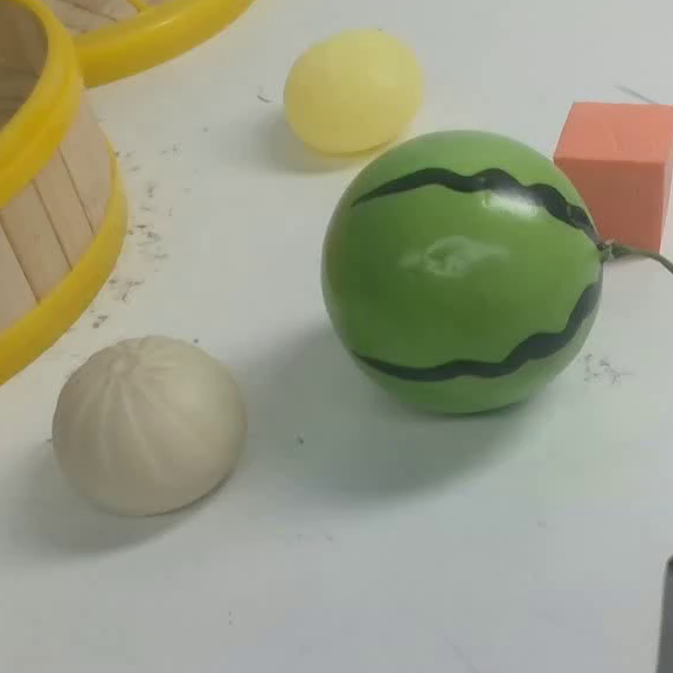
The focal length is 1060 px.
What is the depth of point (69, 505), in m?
0.299
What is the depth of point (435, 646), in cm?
25.3
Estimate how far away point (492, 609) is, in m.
0.258
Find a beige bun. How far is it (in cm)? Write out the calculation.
Location: (148, 423)
Endpoints: (59, 462), (239, 390)
Size in the image = √((239 − 59)² + (462 − 390)²) = 194 px
Physical size ≈ 5.0 cm
Depth = focal length × physical size ÷ size in the image = 1060 × 5.0 ÷ 194 = 27.3 cm
